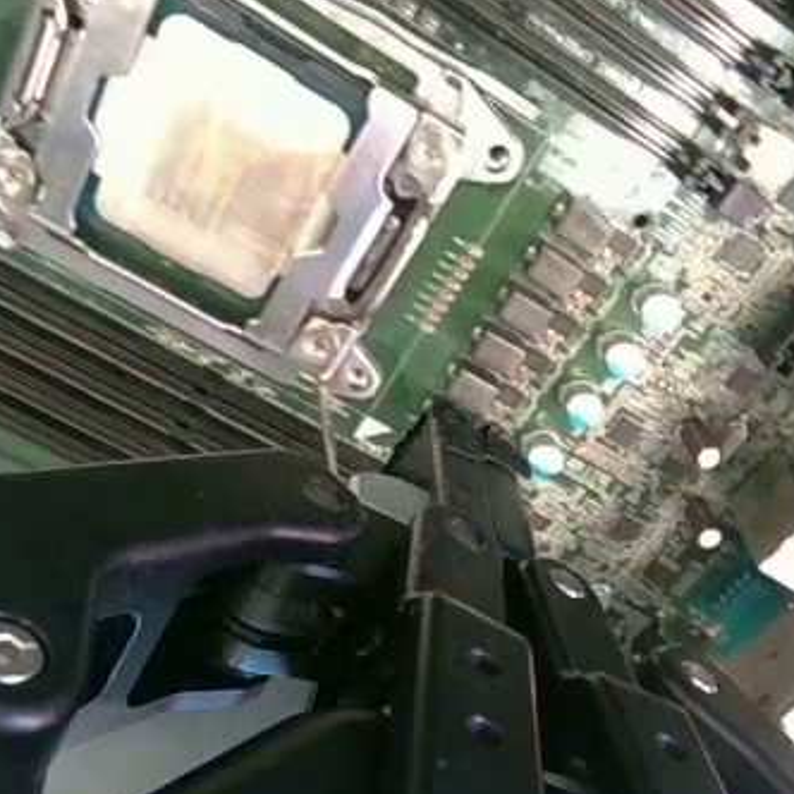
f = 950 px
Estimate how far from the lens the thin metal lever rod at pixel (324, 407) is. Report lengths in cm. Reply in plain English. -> The z-distance from the camera to the thin metal lever rod at pixel (324, 407) is 21.7 cm.
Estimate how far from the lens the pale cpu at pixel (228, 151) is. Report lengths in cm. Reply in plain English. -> The z-distance from the camera to the pale cpu at pixel (228, 151) is 18.1 cm.
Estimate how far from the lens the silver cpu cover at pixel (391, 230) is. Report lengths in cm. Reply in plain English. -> The z-distance from the camera to the silver cpu cover at pixel (391, 230) is 19.1 cm.
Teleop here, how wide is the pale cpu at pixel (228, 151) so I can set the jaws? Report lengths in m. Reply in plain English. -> Measured across, the pale cpu at pixel (228, 151) comes to 0.044 m.
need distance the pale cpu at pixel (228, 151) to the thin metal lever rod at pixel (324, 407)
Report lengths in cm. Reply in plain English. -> The thin metal lever rod at pixel (324, 407) lies at a distance from the pale cpu at pixel (228, 151) of about 6.0 cm.
